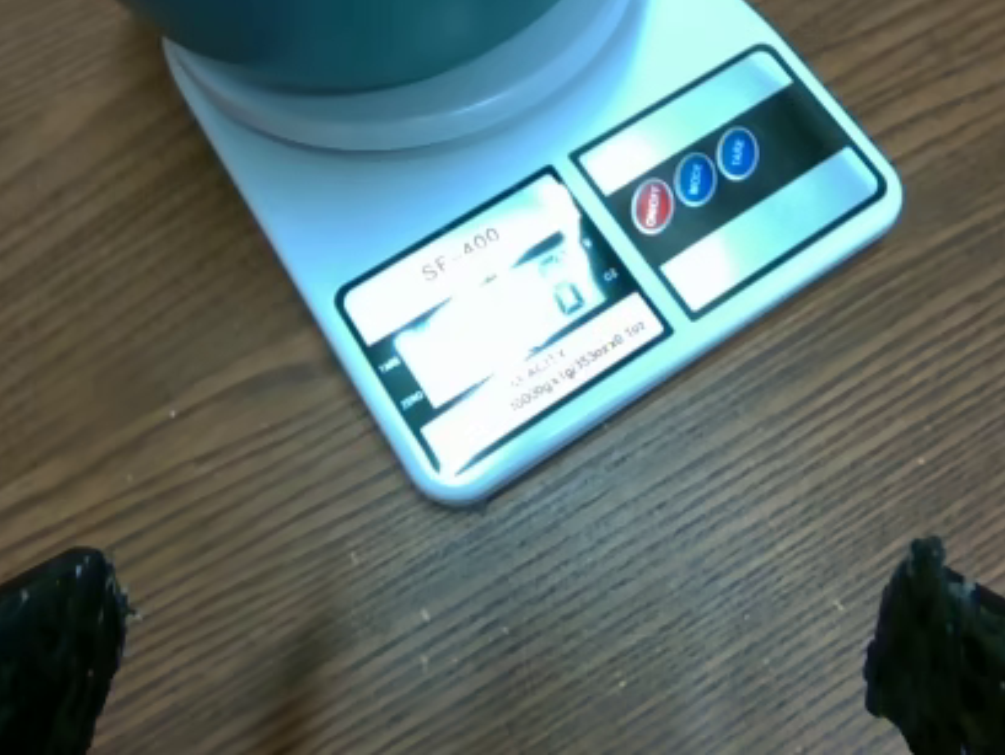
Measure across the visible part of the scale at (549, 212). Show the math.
Actual size ≈ 15.0 cm
Opposite edges: (298, 287), (752, 12)
Size in pixels = √((752 - 298)² + (287 - 12)²) = 531 px
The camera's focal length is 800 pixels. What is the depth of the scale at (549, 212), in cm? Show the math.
Distance = focal length × actual size / size in pixels = 800 × 15.0 / 531 = 22.6 cm
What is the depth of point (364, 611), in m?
0.19
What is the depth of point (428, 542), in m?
0.20
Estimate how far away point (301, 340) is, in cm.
22.3
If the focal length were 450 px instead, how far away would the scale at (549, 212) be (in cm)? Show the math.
Distance = focal length × actual size / size in pixels = 450 × 15.0 / 531 = 12.7 cm
